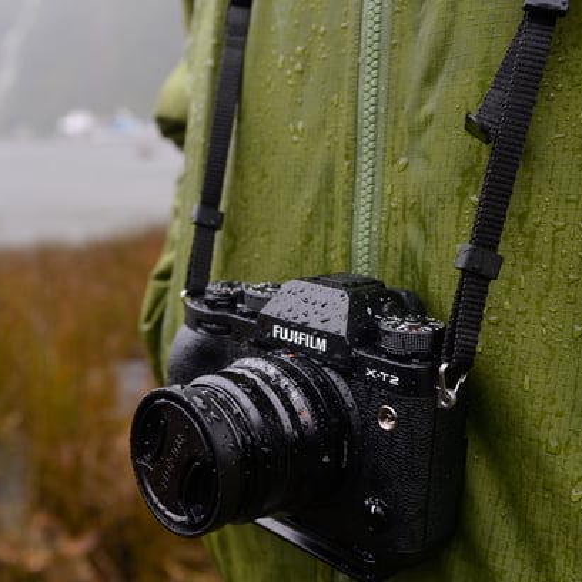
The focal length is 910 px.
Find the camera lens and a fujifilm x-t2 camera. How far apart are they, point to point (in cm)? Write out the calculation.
Camera lens: at (243, 441), depth ~ 33.0 cm
Fujifilm x-t2 camera: at (305, 424), depth ~ 34.2 cm
Difference across the image ~ 2.5 cm
Depth difference = 34.2 - 33.0 = 1.2 cm
Straight-line distance = sqrt(difference across the image**2 + depth difference**2) = sqrt(2.5**2 + 1.2**2) = 2.8 cm
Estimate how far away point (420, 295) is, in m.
0.343
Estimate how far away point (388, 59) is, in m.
0.344
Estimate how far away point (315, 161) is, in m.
0.372
